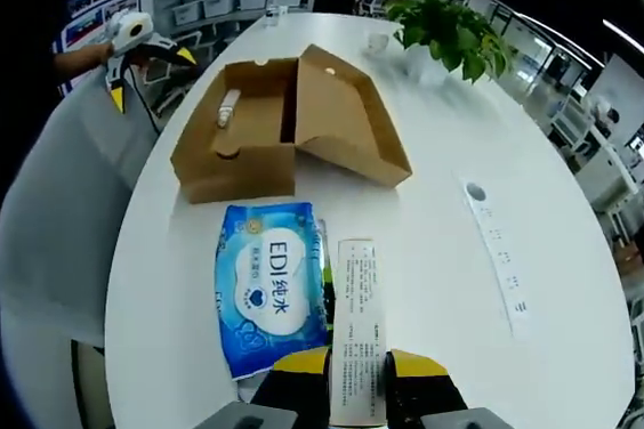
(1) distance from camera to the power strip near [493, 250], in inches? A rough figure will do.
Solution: 13in
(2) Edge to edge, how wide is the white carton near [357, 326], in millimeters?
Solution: 26mm
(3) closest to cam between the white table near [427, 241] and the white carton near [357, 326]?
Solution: the white carton
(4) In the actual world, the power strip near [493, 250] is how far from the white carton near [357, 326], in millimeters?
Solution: 311mm
